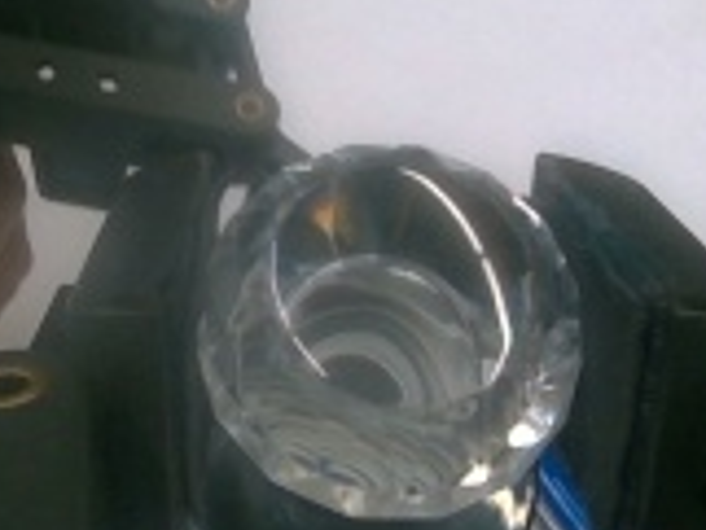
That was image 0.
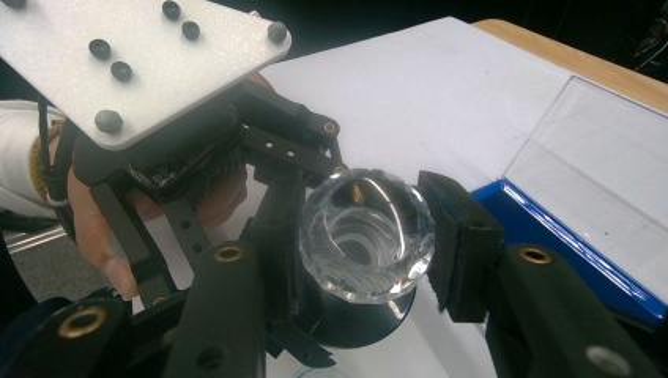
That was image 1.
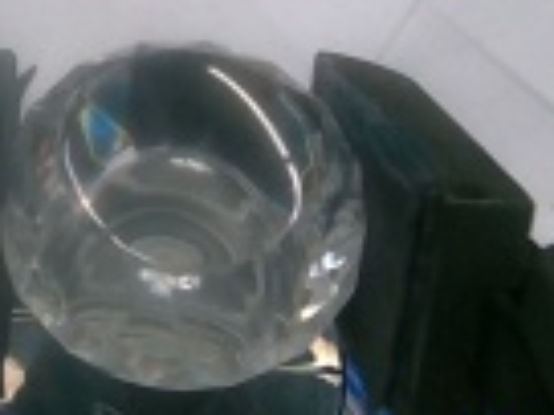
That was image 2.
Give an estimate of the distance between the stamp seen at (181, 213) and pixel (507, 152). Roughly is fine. The actual distance between the stamp seen at (181, 213) and pixel (507, 152) is close to 28 centimetres.
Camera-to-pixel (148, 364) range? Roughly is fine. Relative to the camera, pixel (148, 364) sits at a depth of 8 centimetres.
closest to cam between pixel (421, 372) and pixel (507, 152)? In the depth comparison of pixel (421, 372) and pixel (507, 152), the closer one is pixel (421, 372).
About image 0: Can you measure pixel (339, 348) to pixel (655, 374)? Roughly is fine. The distance from pixel (339, 348) to pixel (655, 374) is 3 centimetres.
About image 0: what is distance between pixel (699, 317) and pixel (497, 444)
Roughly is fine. Taking depth into account, pixel (699, 317) and pixel (497, 444) are 2 centimetres apart.
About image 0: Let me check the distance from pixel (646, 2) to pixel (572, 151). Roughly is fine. The distance from pixel (646, 2) to pixel (572, 151) is 12 centimetres.
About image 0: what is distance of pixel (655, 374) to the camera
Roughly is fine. Along the camera's viewing axis, pixel (655, 374) is 8 centimetres out.
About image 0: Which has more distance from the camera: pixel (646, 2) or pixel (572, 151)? From the camera's viewpoint, the farther of pixel (572, 151) and pixel (646, 2) is pixel (646, 2).
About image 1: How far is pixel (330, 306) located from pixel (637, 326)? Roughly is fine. As the crow flies, pixel (330, 306) to pixel (637, 326) is 7 centimetres.
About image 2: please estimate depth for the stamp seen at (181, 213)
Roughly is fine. From the lens, the stamp seen at (181, 213) is about 9 centimetres away.
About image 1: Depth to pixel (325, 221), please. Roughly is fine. The camera sees pixel (325, 221) at a depth of 9 centimetres.
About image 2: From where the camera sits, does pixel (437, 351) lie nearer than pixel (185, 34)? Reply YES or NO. YES
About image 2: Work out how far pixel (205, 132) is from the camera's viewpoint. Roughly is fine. The depth of pixel (205, 132) is 9 centimetres.
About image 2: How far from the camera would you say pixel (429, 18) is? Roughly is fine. From where the picture was taken, pixel (429, 18) is about 32 centimetres away.
